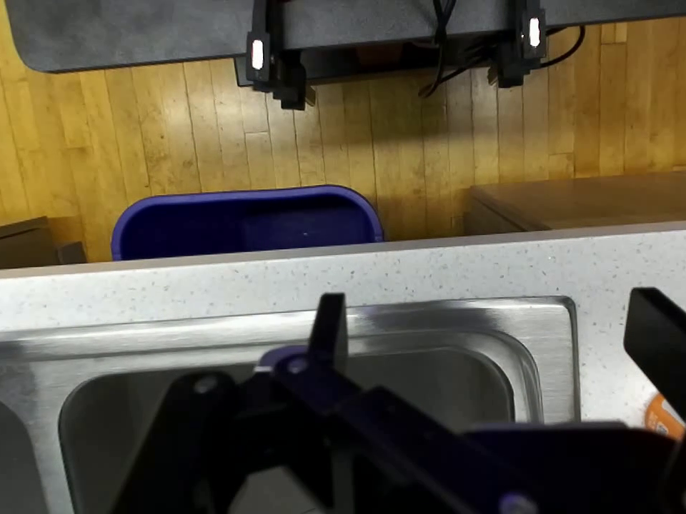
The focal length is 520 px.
By my estimate, the spot at [313, 405] is 0.103 m from the camera.
From where the picture was taken, the spot at [486, 419] is about 0.426 m away.
A string stretched from the spot at [313, 405] to the spot at [381, 442] would measure 0.021 m.
Comparing the spot at [359, 203] and the spot at [143, 170], the more distant object is the spot at [143, 170].
The spot at [117, 172] has a depth from the camera of 1.290 m.
The spot at [381, 442] lies at roughly 0.085 m from the camera.
The spot at [143, 170] lies at a distance from the spot at [359, 203] of about 0.738 m.
